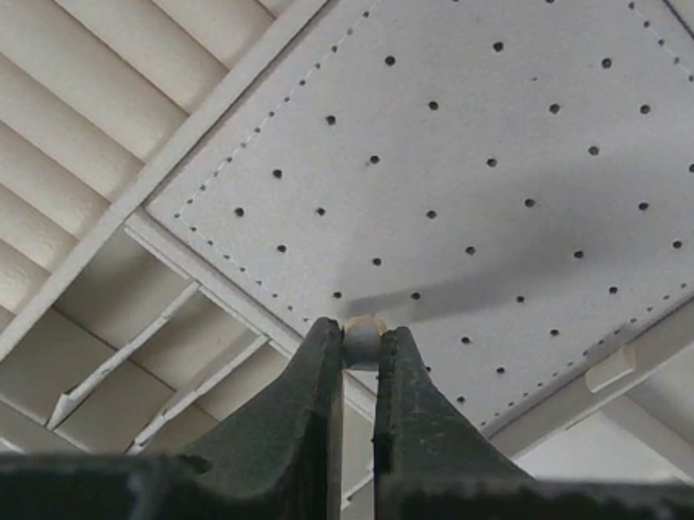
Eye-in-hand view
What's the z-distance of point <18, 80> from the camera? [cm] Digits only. 14.6
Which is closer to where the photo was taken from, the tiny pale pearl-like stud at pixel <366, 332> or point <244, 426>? point <244, 426>
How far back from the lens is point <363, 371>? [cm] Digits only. 11.5
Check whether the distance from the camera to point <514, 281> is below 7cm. no
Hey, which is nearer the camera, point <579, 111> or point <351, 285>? point <579, 111>
